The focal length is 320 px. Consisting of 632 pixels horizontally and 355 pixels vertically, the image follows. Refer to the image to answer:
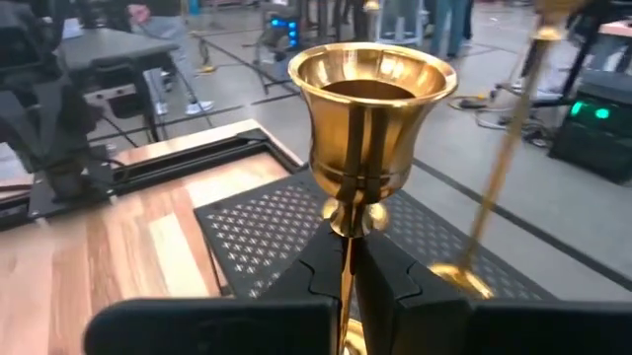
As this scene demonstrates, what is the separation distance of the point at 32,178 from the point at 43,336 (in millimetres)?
386

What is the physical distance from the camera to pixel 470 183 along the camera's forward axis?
200.7 centimetres

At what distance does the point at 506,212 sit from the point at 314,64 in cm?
200.3

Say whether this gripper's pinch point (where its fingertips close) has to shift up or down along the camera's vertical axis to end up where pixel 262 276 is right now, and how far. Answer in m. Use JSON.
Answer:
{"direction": "down", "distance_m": 0.065}

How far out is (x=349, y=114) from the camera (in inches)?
2.83

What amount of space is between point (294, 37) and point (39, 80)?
3.795m

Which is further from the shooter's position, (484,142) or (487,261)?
(484,142)

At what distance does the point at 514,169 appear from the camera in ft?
7.023

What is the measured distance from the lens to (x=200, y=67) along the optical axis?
3941 mm

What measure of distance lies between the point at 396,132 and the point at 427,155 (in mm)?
2352

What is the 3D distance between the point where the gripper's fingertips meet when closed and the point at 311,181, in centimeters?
28.0

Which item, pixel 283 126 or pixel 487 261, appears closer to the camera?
pixel 487 261

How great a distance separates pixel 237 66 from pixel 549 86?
334.4cm

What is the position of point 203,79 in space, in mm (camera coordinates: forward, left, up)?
(3665, 1278, 1136)

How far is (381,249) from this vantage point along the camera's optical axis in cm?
8.0

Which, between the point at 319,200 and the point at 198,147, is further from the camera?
the point at 198,147

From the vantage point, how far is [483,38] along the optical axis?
4995mm

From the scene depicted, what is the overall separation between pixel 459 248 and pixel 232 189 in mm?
421

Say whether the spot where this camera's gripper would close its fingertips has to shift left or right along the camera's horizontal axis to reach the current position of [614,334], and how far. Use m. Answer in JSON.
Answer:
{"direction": "right", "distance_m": 0.023}

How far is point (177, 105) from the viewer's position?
2.995 m

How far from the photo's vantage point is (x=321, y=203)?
35.5 cm

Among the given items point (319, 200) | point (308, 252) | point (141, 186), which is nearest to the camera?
point (308, 252)

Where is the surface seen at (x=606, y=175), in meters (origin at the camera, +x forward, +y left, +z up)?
(2.063, -1.867, 0.027)

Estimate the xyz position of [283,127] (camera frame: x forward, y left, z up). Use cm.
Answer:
(267.2, 26.8, 42.5)

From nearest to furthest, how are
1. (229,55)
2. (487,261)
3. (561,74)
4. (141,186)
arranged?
(487,261) → (141,186) → (561,74) → (229,55)

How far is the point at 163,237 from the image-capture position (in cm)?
50.1

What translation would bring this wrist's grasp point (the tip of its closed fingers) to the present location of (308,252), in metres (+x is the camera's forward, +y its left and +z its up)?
(-0.031, 0.012, 0.001)
